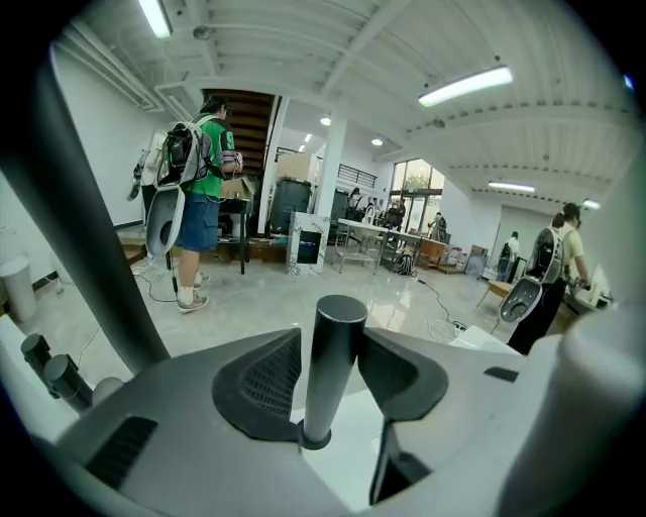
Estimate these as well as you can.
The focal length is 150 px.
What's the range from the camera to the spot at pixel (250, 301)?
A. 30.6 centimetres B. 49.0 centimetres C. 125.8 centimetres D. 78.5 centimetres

C. 125.8 centimetres

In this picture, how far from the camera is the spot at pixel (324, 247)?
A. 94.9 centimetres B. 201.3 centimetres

B. 201.3 centimetres

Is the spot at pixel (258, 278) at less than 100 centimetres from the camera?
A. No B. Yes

A. No

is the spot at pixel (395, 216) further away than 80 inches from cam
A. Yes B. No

A. Yes

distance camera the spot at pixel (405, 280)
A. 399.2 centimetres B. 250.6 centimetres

B. 250.6 centimetres

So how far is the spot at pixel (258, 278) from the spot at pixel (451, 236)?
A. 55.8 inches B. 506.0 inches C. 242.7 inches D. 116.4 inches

C. 242.7 inches

